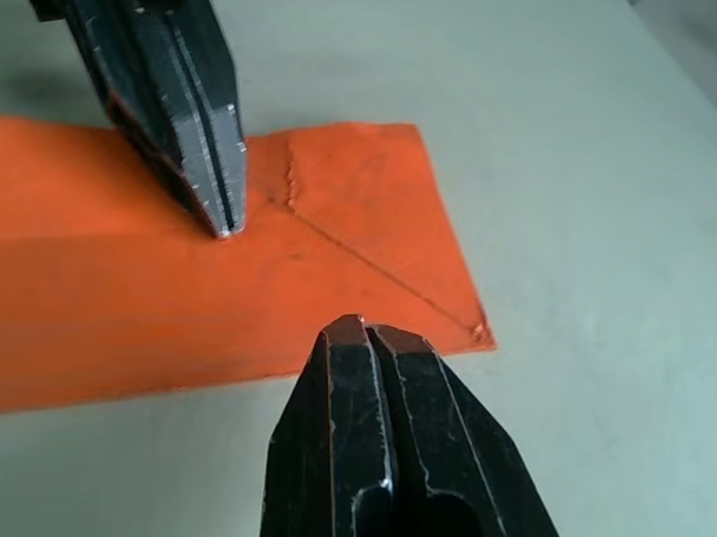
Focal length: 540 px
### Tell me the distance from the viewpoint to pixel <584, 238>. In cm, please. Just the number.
18

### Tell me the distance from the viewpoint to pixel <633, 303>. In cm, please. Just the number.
17

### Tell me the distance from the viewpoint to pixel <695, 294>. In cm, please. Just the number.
18

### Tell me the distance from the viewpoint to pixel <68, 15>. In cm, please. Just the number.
12

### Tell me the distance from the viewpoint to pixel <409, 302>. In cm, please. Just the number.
14

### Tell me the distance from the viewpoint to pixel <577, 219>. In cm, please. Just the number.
18

